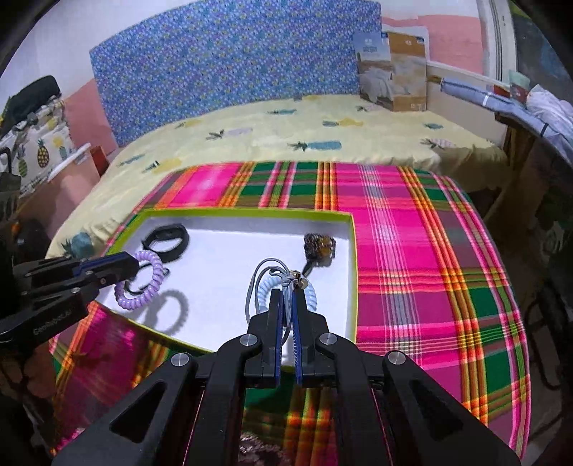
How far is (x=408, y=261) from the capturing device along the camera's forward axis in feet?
0.66

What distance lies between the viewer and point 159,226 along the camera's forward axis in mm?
279

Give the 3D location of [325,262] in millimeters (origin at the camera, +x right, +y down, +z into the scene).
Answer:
(39, 21, 213)

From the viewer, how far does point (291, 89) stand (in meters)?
1.17

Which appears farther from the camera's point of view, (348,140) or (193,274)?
(348,140)

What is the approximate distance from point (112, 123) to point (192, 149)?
3.013 feet

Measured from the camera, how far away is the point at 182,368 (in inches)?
2.39

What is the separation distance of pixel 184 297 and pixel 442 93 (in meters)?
1.52

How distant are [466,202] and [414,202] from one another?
10.3 centimetres

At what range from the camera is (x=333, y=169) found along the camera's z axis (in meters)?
0.35

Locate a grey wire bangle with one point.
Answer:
(256, 283)

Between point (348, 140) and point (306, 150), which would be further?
point (348, 140)

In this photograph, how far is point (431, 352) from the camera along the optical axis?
134 mm

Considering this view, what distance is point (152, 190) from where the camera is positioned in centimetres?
38.0

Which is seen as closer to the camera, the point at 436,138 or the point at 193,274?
the point at 193,274

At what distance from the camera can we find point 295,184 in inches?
12.74

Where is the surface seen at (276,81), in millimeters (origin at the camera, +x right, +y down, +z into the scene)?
(-53, -995, 1116)

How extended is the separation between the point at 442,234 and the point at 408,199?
0.07 m
